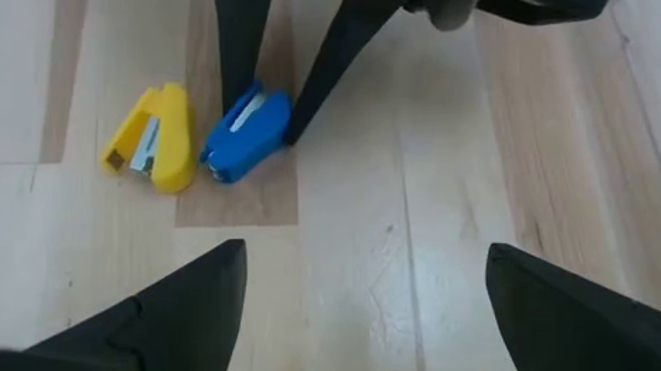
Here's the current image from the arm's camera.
**Question:** With the camera held level facing south, which way from centre lies the yellow stapler at pixel <151, 146>, west or east?
**Answer:** east

**Question:** Suppose the lens faces south horizontally: is the yellow stapler at pixel <151, 146> more to the east or west of the image centre?
**Answer:** east

